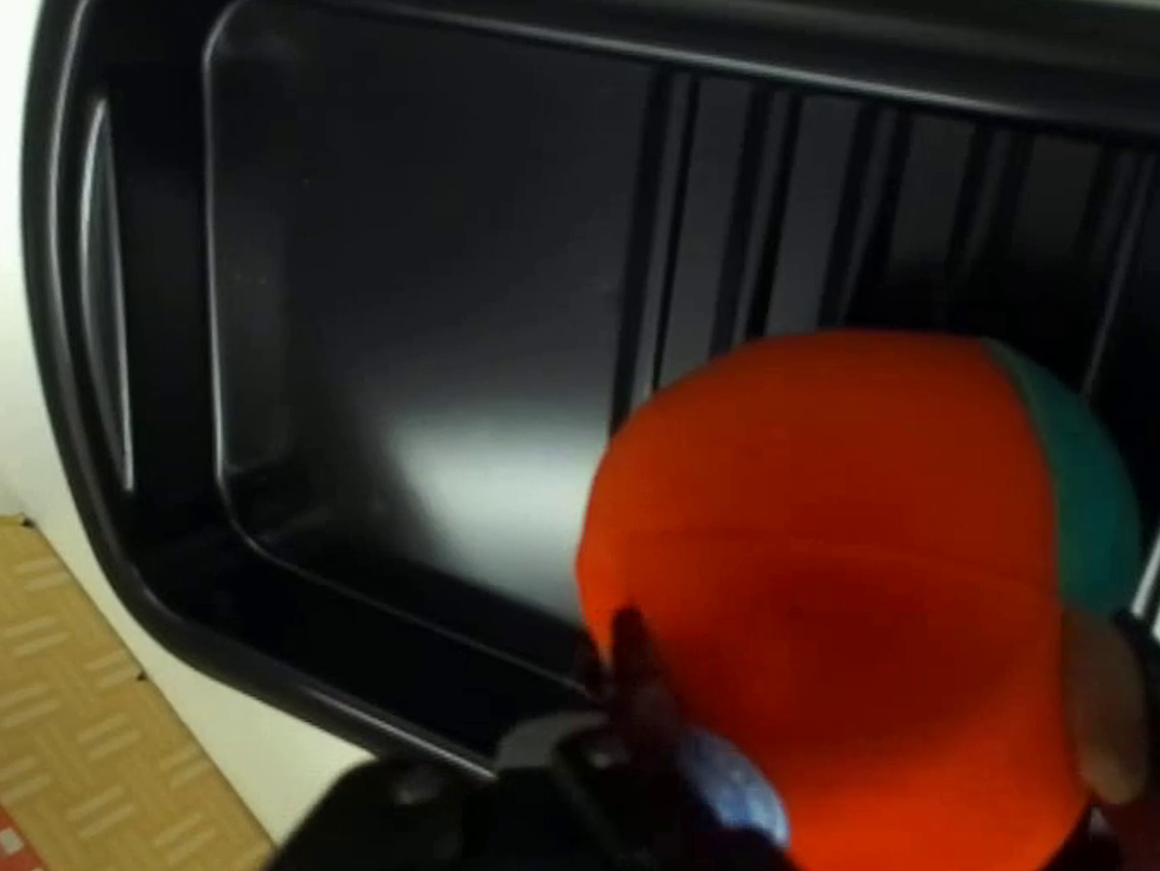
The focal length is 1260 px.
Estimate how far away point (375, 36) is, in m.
0.228
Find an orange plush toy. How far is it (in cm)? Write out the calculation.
Position in the image: (834, 483)
Opposite edges: (697, 369), (1089, 800)
Span in the image = sqrt((1089 - 697)^2 + (800 - 369)^2) = 583 px
Real span: about 7.1 cm
Distance from the camera = focal length * real span / span in the image = 1260 * 7.1 / 583 = 15.3 cm
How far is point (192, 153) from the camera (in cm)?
25.5
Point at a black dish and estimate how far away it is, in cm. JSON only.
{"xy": [454, 228], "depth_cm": 23.3}
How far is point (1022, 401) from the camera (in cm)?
15.6
